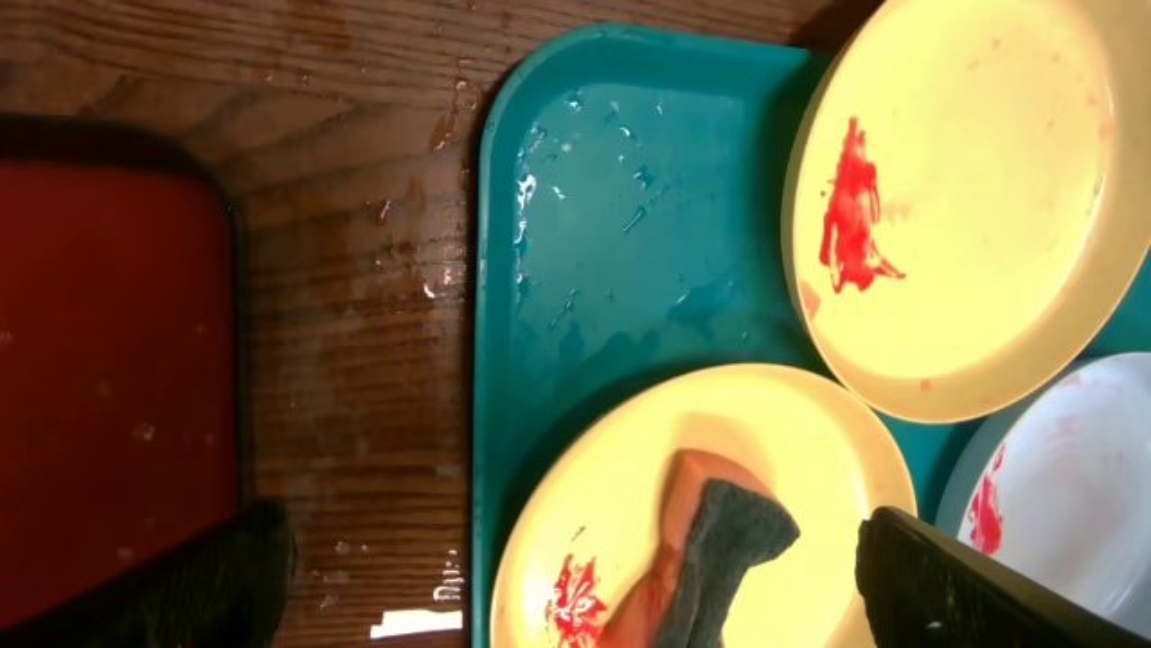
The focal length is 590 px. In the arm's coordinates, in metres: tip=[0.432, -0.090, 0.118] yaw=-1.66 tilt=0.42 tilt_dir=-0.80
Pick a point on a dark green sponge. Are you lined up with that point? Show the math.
Dark green sponge: at (745, 531)
Going straight down, the gripper lands at: (483, 381)
Error right in the image: about 0.095 m
Error up in the image: about -0.059 m
Image right, in the arm's axes = (cos(yaw), sin(yaw)) = (cos(-1.66), sin(-1.66)) = (-0.089, -0.996)
Image up, in the arm's axes = (-sin(yaw), cos(yaw)) = (0.996, -0.089)
Move = error right * image right + error up * image up = 0.095 * (-0.089, -0.996) + (-0.059) * (0.996, -0.089) = (-0.067, -0.089) m
New position = tip + move = (0.432, -0.090) + (-0.067, -0.089) = (0.365, -0.179) m
Distance to move = sqrt((-0.067)^2 + (-0.089)^2) = 0.111 m
Lined up (within 0.02 m)? 0.111 >= 0.02, so no
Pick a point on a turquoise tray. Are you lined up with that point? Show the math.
Turquoise tray: at (644, 117)
Going straight down, the gripper lands at: (483, 381)
Error right in the image: about 0.061 m
Error up in the image: about 0.092 m
Image right, in the arm's axes = (cos(yaw), sin(yaw)) = (cos(-1.66), sin(-1.66)) = (-0.089, -0.996)
Image up, in the arm's axes = (-sin(yaw), cos(yaw)) = (0.996, -0.089)
Move = error right * image right + error up * image up = 0.061 * (-0.089, -0.996) + 0.092 * (0.996, -0.089) = (0.086, -0.069) m
New position = tip + move = (0.432, -0.090) + (0.086, -0.069) = (0.518, -0.159) m
Distance to move = sqrt(0.086^2 + (-0.069)^2) = 0.110 m
Lined up (within 0.02 m)? 0.110 >= 0.02, so no
